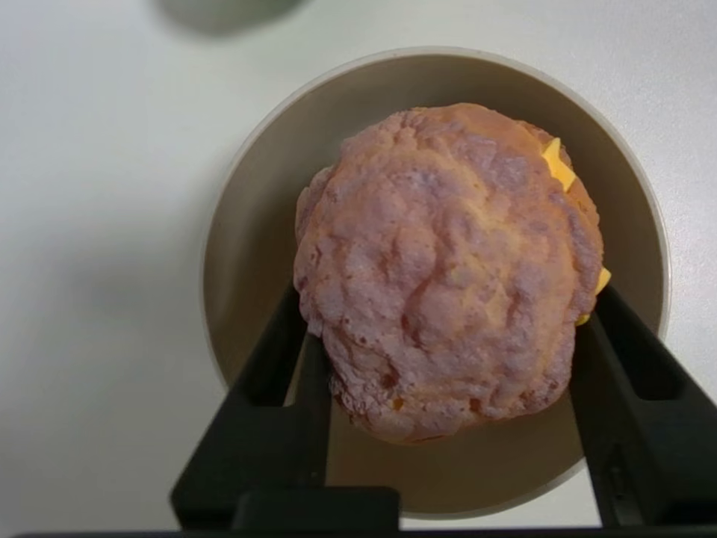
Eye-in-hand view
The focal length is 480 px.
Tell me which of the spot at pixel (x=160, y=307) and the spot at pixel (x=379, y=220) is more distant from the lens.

the spot at pixel (x=160, y=307)

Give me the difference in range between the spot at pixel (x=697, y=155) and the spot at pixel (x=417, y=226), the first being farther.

roughly 10.1 cm

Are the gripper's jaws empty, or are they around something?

Around something

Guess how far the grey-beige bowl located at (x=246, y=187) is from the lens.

roughly 15.6 cm

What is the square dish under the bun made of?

The dish is round, not square, and its material can't be told for certain from the photo.

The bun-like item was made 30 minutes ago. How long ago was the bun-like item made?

The bun-like item was made 30 minutes ago.

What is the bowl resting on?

The bowl is resting on a white surface.

